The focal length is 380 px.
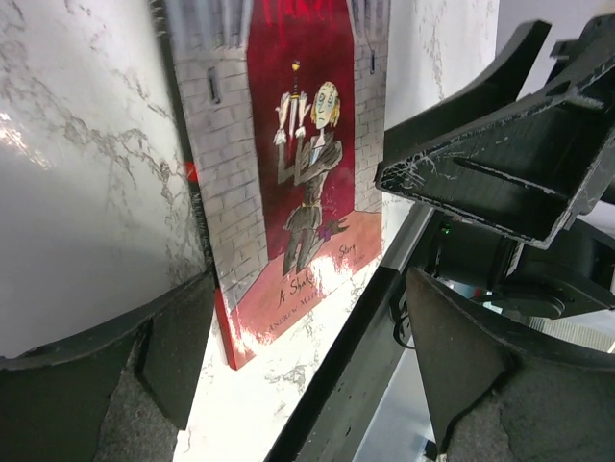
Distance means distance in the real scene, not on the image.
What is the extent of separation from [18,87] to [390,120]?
0.700 ft

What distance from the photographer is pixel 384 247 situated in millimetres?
307

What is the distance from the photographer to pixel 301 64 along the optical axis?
0.521 feet

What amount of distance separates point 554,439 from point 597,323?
32.6cm

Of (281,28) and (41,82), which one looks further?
(281,28)

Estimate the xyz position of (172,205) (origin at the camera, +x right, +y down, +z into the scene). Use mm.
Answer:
(-49, -9, 131)

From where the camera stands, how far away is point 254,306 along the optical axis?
173 millimetres

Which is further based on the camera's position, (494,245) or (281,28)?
(494,245)

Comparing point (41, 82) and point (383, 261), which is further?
point (383, 261)

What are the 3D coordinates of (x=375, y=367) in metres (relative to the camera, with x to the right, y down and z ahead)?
(0.057, 0.123, 0.344)

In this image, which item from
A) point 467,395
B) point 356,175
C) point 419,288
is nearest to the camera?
point 467,395

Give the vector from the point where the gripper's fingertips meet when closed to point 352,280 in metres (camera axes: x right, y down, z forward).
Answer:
(0.029, 0.015, 0.119)

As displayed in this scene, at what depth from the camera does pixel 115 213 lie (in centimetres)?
11.5

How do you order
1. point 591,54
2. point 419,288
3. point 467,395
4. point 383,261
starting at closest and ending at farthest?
point 467,395
point 419,288
point 591,54
point 383,261

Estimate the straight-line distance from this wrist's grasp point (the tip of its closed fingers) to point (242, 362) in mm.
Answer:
60

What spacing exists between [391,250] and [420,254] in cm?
4.8

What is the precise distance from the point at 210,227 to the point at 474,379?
10.2 cm

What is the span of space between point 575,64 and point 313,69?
0.358 ft

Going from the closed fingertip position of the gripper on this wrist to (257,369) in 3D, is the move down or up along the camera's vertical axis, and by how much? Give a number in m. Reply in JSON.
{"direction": "down", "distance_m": 0.053}

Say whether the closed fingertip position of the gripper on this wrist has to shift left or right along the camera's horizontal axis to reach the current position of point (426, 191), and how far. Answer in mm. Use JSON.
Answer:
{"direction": "right", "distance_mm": 54}

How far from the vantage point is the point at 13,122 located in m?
0.09

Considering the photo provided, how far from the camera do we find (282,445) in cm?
25.9

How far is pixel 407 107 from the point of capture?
10.89 inches

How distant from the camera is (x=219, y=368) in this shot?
172mm

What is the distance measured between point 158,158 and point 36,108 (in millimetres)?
36

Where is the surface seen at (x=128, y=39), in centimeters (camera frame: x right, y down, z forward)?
(-5.2, -5.4, 10.6)

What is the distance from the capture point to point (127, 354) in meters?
0.08
